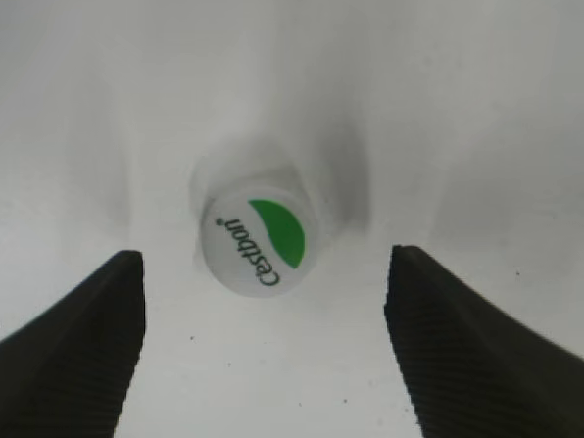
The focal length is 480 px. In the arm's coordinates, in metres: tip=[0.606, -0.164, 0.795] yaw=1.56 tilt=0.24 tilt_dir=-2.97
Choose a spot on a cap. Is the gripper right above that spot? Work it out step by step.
Cap: at (256, 232)
Where the gripper would land: (268, 285)
Offset right in the picture ≈ -0.002 m
Offset up in the picture ≈ 0.015 m
Picture right, in the arm's axes = (cos(yaw), sin(yaw)) = (cos(1.56), sin(1.56)) = (0.011, 1.000)
Picture up, in the arm's axes = (-sin(yaw), cos(yaw)) = (-1.000, 0.011)
Move = offset right * picture right + offset up * picture up = -0.002 * (0.011, 1.000) + 0.015 * (-1.000, 0.011) = (-0.015, -0.002) m
Target = tip + move = (0.606, -0.164) + (-0.015, -0.002) = (0.591, -0.166) m
Length of the move = sqrt((-0.015)^2 + (-0.002)^2) = 0.015 m
Lined up (within 0.02 m)? 0.015 < 0.02, so yes
